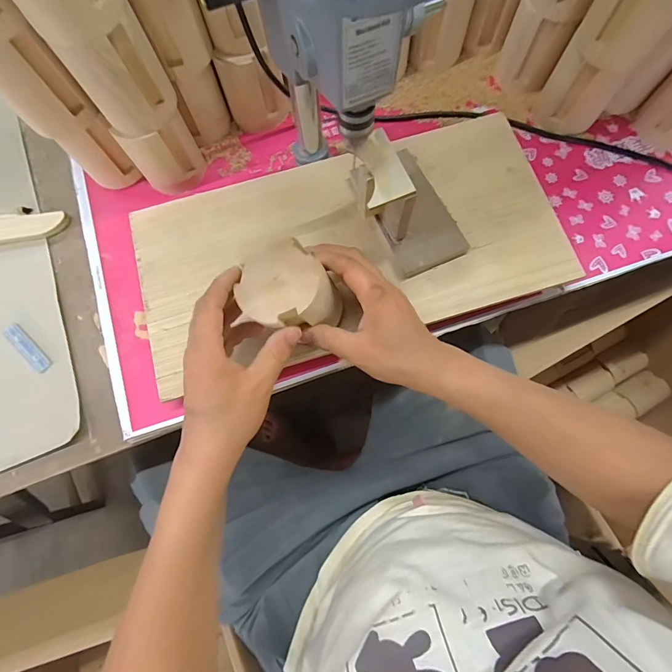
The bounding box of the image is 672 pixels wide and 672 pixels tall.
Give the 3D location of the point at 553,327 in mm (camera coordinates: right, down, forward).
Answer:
(333, -14, 575)

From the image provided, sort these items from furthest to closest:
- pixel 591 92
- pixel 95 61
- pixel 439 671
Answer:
pixel 591 92 > pixel 95 61 > pixel 439 671

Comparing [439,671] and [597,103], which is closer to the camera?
[439,671]

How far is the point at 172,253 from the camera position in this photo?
450mm

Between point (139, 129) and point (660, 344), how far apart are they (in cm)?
106.5

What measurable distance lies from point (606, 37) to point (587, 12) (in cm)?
4.4

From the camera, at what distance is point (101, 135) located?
43.0 centimetres

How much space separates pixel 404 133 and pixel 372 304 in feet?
1.022

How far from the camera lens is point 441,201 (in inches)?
17.48

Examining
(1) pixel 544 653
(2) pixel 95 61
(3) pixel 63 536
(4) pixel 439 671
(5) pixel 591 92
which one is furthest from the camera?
(3) pixel 63 536

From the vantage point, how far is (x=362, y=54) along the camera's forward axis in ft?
0.739

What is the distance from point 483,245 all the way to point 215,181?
358 millimetres

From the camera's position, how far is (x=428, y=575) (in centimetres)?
32.0

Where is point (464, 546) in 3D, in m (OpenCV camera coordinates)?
(0.119, 0.195, 0.347)

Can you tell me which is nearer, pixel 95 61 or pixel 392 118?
pixel 95 61

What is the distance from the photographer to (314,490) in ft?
1.678

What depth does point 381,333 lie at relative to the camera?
0.332 metres

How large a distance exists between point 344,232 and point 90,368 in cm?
35.0

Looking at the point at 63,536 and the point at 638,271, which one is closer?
the point at 638,271

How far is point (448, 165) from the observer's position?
0.454 metres

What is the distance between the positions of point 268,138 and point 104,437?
1.432ft

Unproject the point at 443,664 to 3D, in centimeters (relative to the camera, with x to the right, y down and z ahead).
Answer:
(7.6, 23.4, 26.7)

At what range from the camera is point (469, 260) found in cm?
43.3
